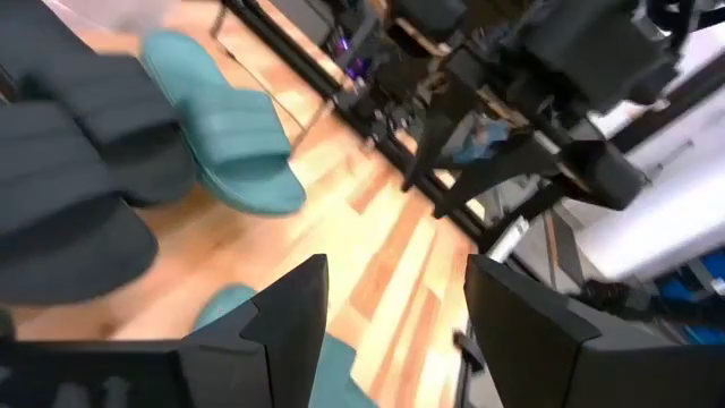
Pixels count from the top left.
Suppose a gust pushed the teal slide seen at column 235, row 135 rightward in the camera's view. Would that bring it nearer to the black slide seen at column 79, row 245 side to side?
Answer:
no
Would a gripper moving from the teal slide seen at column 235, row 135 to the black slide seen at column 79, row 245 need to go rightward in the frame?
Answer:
no
